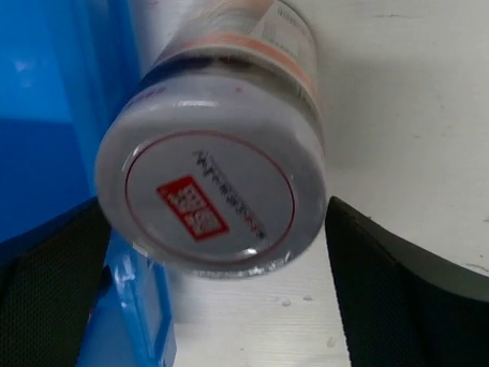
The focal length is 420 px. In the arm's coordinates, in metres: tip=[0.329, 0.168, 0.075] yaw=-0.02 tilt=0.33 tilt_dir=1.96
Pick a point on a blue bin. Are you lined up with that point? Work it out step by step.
Blue bin: at (14, 52)
Going straight down, the gripper lands at: (217, 204)
Gap right in the image ~ -0.105 m
Gap up in the image ~ 0.030 m
Image right, in the arm's axes = (cos(yaw), sin(yaw)) = (cos(-0.02), sin(-0.02)) = (1.000, -0.020)
Image up, in the arm's axes = (-sin(yaw), cos(yaw)) = (0.020, 1.000)
Move = gap right * image right + gap up * image up = -0.105 * (1.000, -0.020) + 0.030 * (0.020, 1.000) = (-0.104, 0.032) m
New position = tip + move = (0.329, 0.168) + (-0.104, 0.032) = (0.225, 0.200) m
Length of the move = sqrt((-0.104)**2 + 0.032**2) = 0.109 m
Lined up (within 0.02 m)? 0.109 >= 0.02, so no
